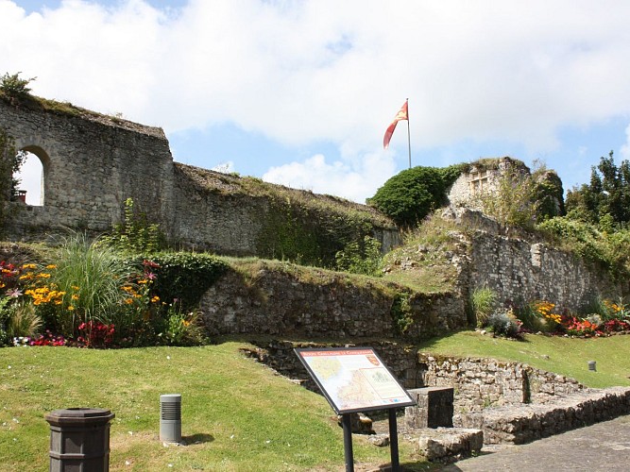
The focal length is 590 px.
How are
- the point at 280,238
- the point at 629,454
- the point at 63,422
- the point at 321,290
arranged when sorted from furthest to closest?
1. the point at 280,238
2. the point at 321,290
3. the point at 629,454
4. the point at 63,422

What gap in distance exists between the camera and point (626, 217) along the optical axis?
30259 mm

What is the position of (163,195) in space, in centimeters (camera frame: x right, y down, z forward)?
(-419, -111, 1651)

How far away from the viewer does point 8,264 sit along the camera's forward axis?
9809mm

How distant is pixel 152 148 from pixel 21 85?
11.7 ft

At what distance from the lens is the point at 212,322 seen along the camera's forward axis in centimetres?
1154

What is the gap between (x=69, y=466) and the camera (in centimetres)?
500

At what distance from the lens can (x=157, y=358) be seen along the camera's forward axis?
9.24 metres

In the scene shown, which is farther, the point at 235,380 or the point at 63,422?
the point at 235,380

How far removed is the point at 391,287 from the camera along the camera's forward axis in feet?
50.2

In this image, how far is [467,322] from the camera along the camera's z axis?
1705 centimetres

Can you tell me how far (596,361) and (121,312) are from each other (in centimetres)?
1313

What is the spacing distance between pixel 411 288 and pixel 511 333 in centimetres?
345

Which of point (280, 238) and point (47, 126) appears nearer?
point (47, 126)

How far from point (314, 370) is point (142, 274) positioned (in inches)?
235

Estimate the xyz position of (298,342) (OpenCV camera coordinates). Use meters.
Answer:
(-0.33, 2.19, 12.27)

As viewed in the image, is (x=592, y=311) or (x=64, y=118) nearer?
(x=64, y=118)

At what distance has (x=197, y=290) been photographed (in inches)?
452

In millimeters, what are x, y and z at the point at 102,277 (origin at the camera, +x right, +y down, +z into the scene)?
(-3633, 703, 10173)

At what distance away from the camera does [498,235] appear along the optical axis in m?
19.9

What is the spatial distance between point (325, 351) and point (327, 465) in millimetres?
1322

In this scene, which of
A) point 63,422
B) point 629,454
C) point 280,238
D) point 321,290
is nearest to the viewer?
point 63,422

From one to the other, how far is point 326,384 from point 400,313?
380 inches
